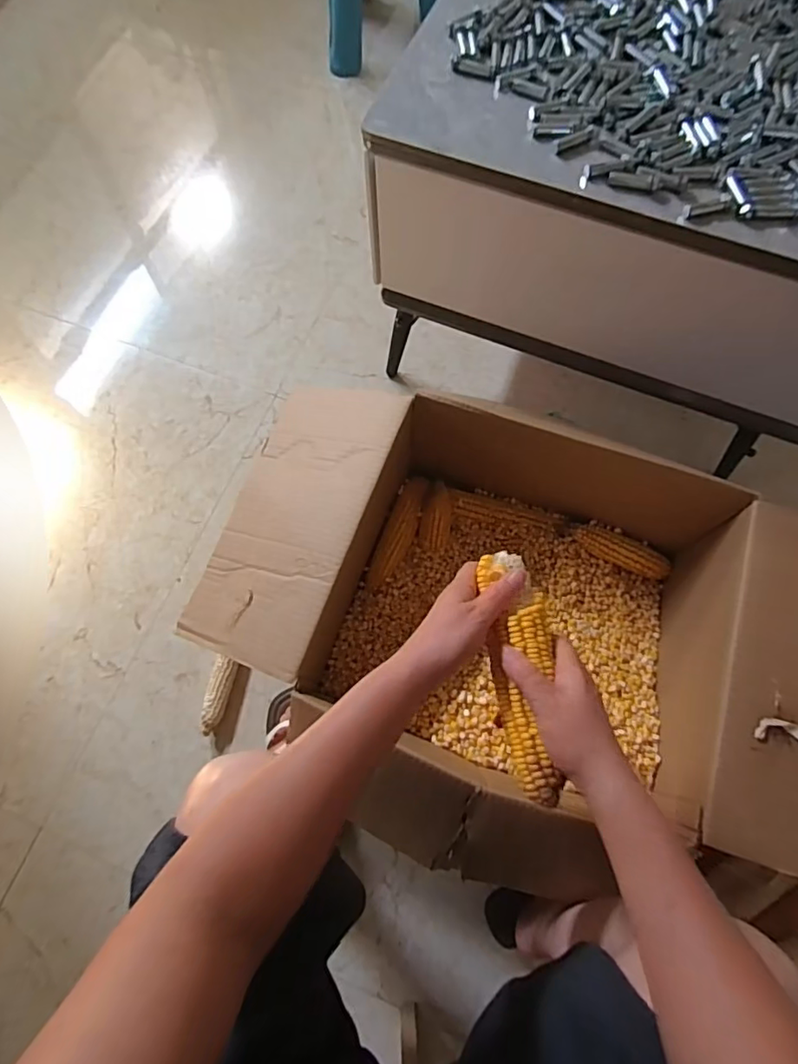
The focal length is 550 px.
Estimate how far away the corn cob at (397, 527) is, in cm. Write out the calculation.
Opposite edges: (422, 477), (375, 590)
Physical size ≈ 19.4 cm
Size in pixels = √((422 - 375)² + (590 - 477)²) = 122 px
Depth = focal length · physical size / size in pixels = 550 · 19.4 / 122 = 87.5 cm
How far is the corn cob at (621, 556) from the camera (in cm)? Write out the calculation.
Opposite edges: (574, 532), (669, 572)
Physical size ≈ 16.7 cm
Size in pixels = √((669 - 574)² + (572 - 532)²) = 103 px
Depth = focal length · physical size / size in pixels = 550 · 16.7 / 103 = 89.2 cm
